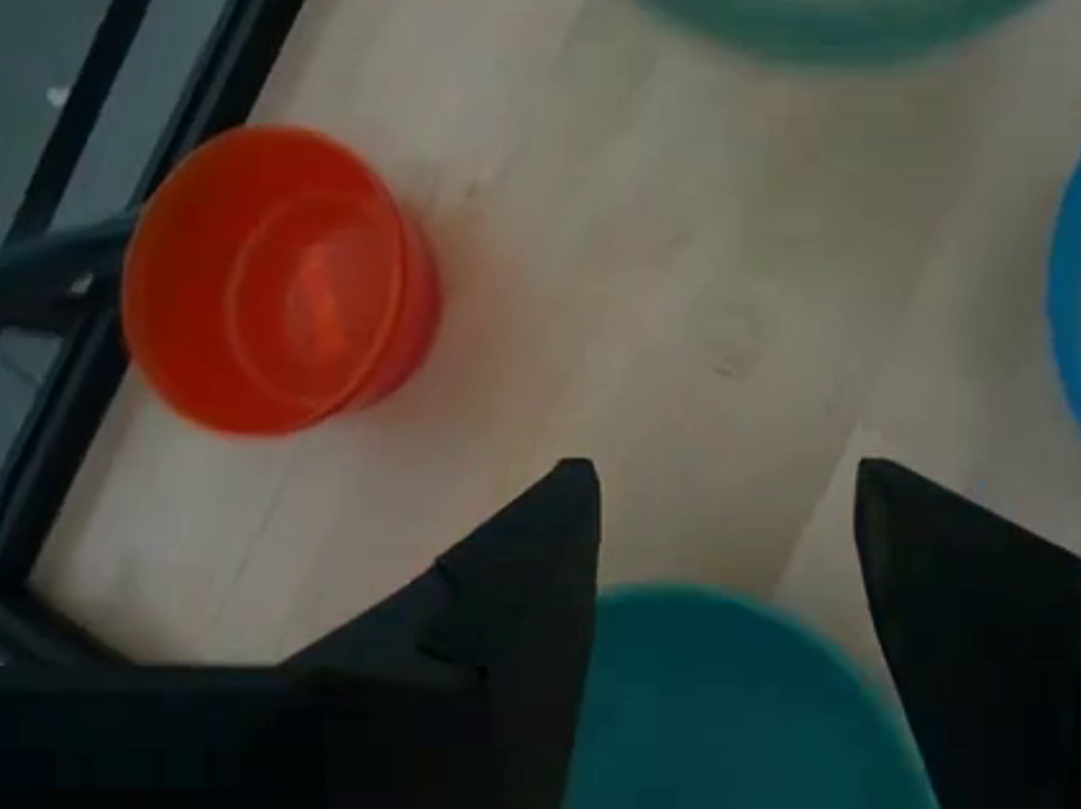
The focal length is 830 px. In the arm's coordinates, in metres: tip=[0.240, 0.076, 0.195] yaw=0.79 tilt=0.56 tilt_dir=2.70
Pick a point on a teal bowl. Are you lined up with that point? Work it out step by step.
Teal bowl: pixel (739, 720)
Spot straight below the gripper: (805, 504)
Offset right in the image: about -0.025 m
Offset up in the image: about -0.074 m
Image right, in the arm's axes = (cos(yaw), sin(yaw)) = (cos(0.79), sin(0.79)) = (0.704, 0.710)
Image up, in the arm's axes = (-sin(yaw), cos(yaw)) = (-0.710, 0.704)
Move = offset right * image right + offset up * image up = -0.025 * (0.704, 0.710) + (-0.074) * (-0.710, 0.704) = (0.035, -0.070) m
Target = tip + move = (0.240, 0.076) + (0.035, -0.070) = (0.275, 0.006) m
Length of the move = sqrt(0.035^2 + (-0.070)^2) = 0.078 m
Lined up (within 0.02 m)? 0.078 >= 0.02, so no
